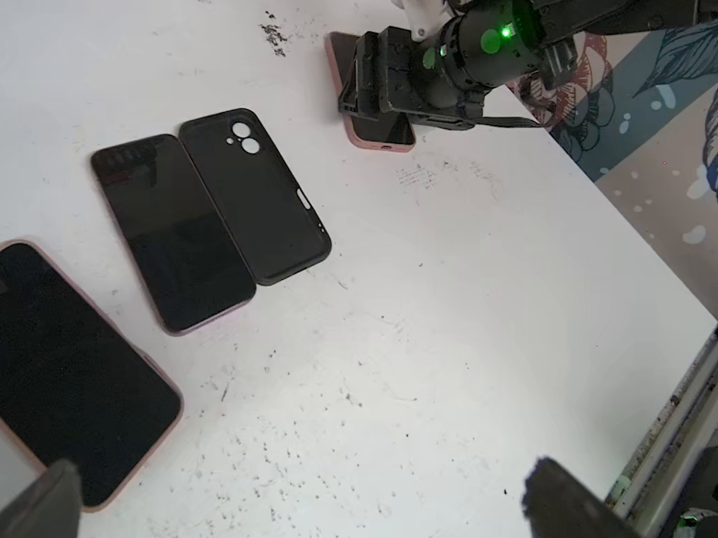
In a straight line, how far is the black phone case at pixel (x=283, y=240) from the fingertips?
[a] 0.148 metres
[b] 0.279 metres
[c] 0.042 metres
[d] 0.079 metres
b
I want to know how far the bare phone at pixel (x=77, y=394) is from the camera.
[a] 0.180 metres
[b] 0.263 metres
b
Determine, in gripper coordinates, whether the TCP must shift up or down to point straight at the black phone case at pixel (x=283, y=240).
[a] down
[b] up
a
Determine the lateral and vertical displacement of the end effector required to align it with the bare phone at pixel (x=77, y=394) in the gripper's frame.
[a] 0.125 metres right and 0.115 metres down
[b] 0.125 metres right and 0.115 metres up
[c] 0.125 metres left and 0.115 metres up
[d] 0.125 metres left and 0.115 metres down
d
